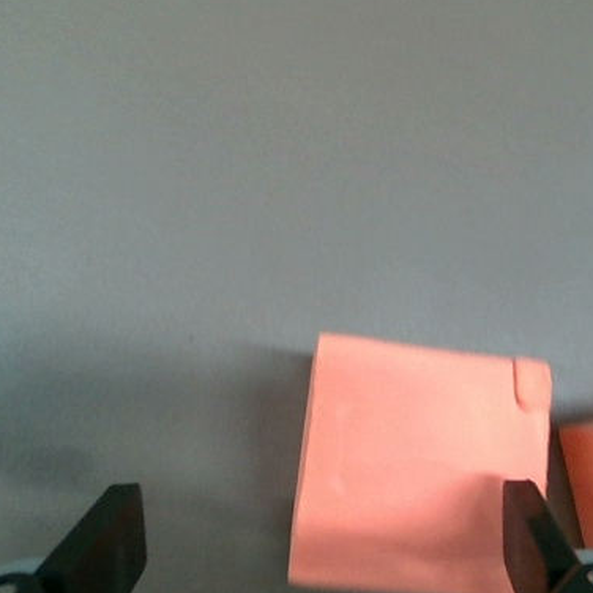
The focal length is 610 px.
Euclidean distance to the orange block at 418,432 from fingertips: 3.3cm
